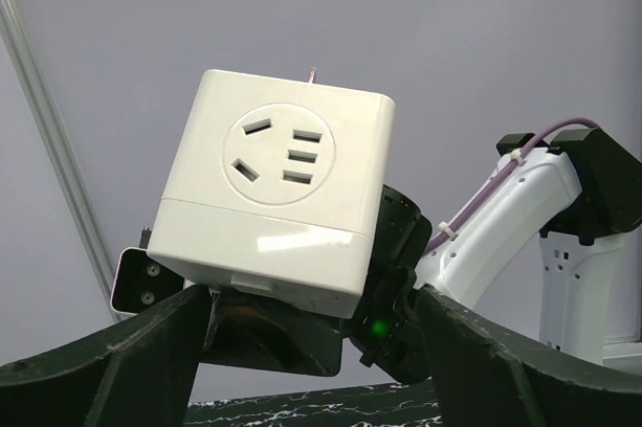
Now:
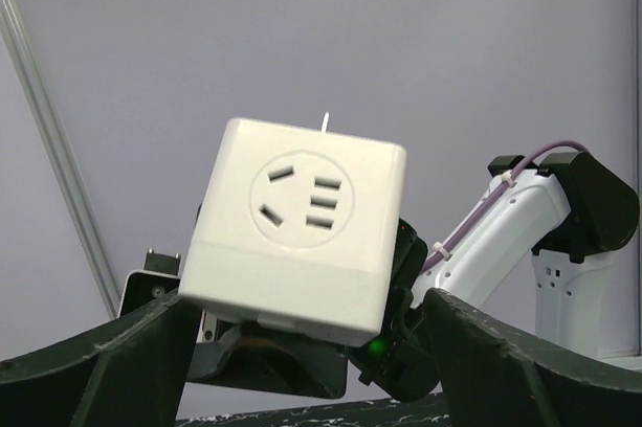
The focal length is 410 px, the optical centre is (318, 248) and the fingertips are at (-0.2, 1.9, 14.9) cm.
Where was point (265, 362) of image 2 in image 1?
[255, 337]
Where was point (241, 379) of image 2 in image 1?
[233, 357]
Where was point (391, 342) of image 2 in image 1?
[393, 323]
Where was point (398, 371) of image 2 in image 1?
[401, 352]
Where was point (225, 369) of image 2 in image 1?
[215, 345]
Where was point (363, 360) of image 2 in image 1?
[365, 341]
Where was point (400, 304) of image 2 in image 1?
[403, 283]
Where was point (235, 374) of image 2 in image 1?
[227, 351]
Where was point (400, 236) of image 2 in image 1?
[403, 211]
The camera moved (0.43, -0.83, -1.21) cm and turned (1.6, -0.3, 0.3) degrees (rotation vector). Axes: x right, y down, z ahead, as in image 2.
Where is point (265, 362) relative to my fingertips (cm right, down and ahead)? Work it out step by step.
Same point in image 1: (255, 337)
Lens distortion: small
Without the rotation = (255, 337) rotated by (-1.6, 0.3, -0.3) degrees = (257, 349)
Shift in y = 349 - 362 = -13 px
Pixels from centre = 349 - 248 = 101 px
Depth = (focal length · move down - pixels from centre · move ahead) / shift = (410 · (-0.83) - 101 · (-1.21)) / (-13) = (-340.3 - (-122.21)) / (-13) = -218.09 / (-13) = 16.8 cm
Right of the camera = (x - centre x) · depth / focal length = (265 - 318) · 16.8 / 410 = -2.2 cm
Down from the camera = (y - centre y) · depth / focal length = (362 - 248) · 16.8 / 410 = 4.7 cm
From the fingertips = (right, down, depth) - fingertips = (-2.2, 4.7, 16.8) - (-0.2, 1.9, 14.9) = (-2.0, 2.8, 1.9) cm
Between the fingers? no
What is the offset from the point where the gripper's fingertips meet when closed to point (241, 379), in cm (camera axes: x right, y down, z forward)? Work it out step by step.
Same point in image 1: (233, 357)
Lens distortion: small
Without the rotation = (233, 357) rotated by (-1.6, 0.3, -0.3) degrees = (235, 370)
Shift in y = 370 - 379 = -9 px, too small to triangulate
Depth by eye ≈ 21.0 cm
Right of the camera = (x - centre x) · depth / focal length = (241 - 318) · 21.0 / 410 = -3.9 cm
Down from the camera = (y - centre y) · depth / focal length = (379 - 248) · 21.0 / 410 = 6.7 cm
From the fingertips = (right, down, depth) - fingertips = (-3.9, 6.7, 21.0) - (-0.2, 1.9, 14.9) = (-3.7, 4.8, 6.1) cm
Between the fingers? no
